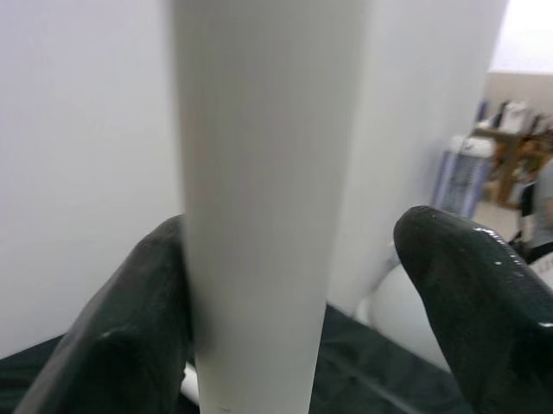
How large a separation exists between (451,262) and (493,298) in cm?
1.2

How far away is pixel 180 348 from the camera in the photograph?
0.210ft

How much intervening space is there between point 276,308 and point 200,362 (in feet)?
0.084

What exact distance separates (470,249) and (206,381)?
0.067 m

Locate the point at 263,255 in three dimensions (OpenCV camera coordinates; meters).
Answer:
(-0.003, 0.010, 0.067)

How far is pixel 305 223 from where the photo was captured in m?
0.067

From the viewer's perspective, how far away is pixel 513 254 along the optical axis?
0.065 meters

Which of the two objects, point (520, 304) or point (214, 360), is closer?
point (520, 304)

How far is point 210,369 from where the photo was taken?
8.1cm

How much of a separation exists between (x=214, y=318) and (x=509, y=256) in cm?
5.9

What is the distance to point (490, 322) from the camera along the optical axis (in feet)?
0.201

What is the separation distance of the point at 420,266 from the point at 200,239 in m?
0.052

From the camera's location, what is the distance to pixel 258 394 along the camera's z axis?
0.274ft

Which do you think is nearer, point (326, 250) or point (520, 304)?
point (520, 304)

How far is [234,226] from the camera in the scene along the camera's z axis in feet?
0.210

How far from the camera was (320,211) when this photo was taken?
6.9 centimetres

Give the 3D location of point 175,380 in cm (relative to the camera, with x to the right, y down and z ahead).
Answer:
(-1.9, 3.2, 6.3)

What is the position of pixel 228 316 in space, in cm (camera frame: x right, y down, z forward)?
(-1.1, 2.3, 7.2)

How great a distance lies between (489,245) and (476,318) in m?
0.014

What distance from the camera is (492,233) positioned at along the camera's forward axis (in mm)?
71
